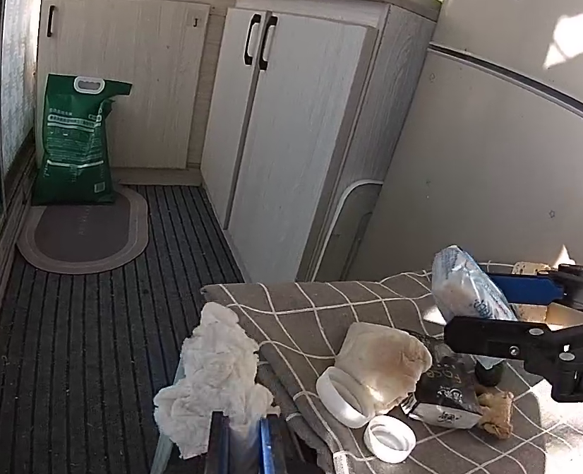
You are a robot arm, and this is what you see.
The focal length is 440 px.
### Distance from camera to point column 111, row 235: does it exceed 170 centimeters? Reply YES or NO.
NO

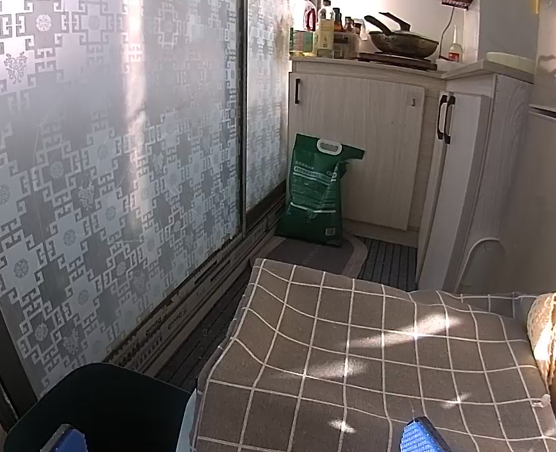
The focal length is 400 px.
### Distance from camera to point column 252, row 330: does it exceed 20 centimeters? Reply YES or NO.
YES

